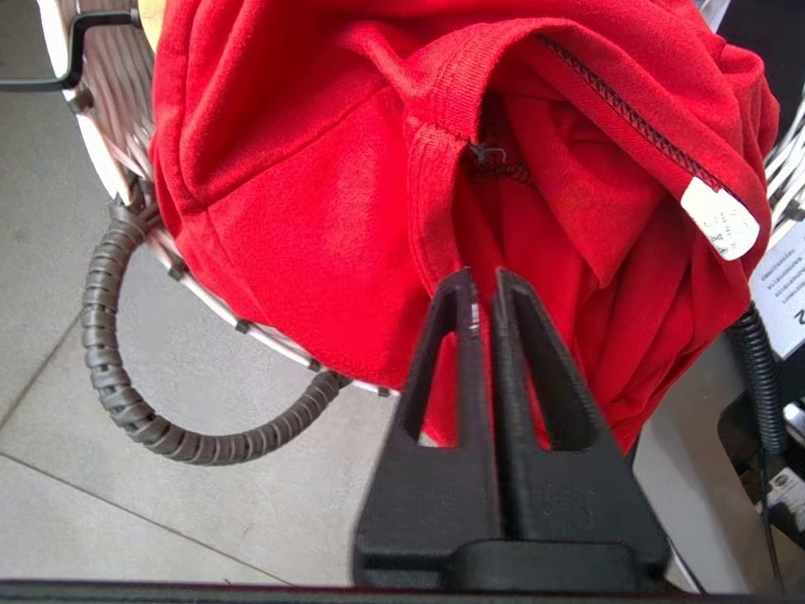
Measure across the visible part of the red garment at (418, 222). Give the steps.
True span ≈ 20.7 cm
Edges: (165, 222), (768, 222)
Span in pixels = 768 − 165 = 603 px
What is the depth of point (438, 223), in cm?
14.4
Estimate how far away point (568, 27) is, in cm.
12.7
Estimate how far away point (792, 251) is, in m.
0.37
